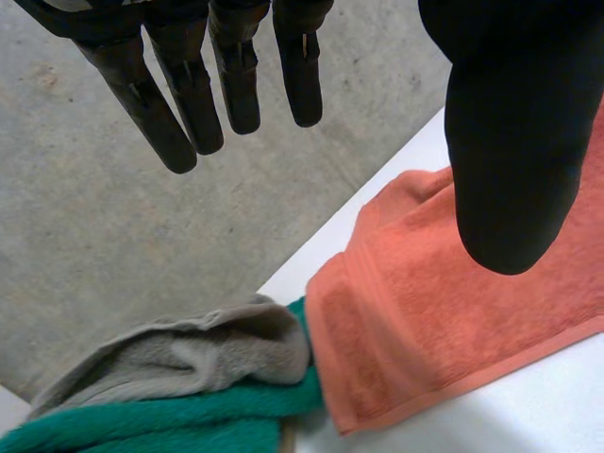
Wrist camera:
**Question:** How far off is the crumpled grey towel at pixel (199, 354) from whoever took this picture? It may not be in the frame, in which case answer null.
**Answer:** 0.233 meters

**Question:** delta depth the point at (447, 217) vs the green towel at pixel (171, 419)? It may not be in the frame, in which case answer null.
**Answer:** 0.110 meters

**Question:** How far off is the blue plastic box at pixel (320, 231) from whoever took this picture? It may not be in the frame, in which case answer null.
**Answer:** null

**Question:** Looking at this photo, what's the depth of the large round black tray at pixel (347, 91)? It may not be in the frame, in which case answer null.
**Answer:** null

